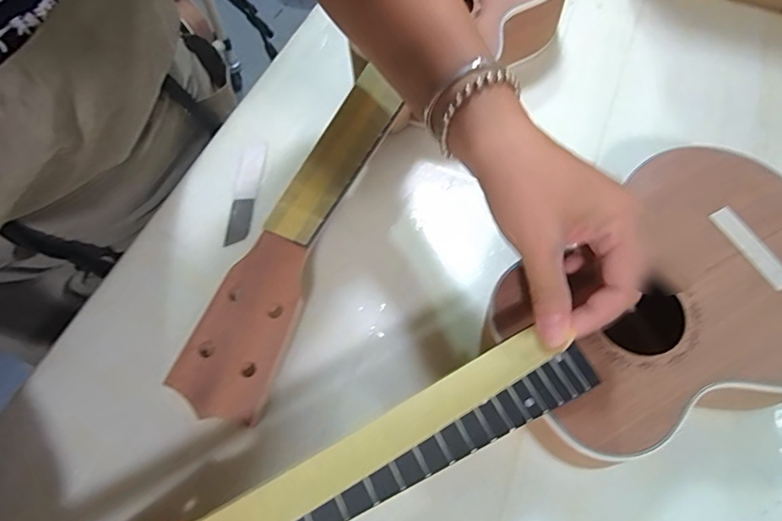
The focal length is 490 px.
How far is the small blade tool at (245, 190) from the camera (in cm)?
40.5
